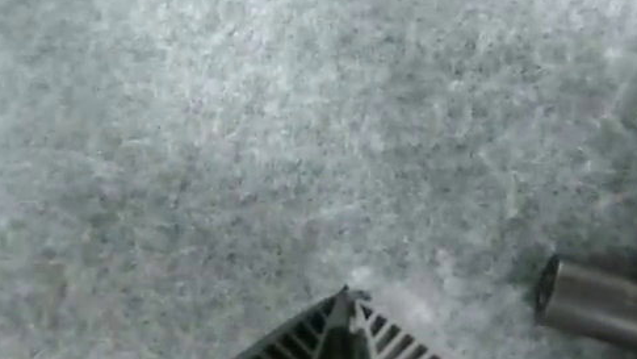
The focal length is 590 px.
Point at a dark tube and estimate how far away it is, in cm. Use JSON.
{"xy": [585, 301], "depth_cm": 14.1}
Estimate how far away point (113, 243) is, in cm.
16.4
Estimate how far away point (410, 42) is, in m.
0.165
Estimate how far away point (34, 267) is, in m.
0.165
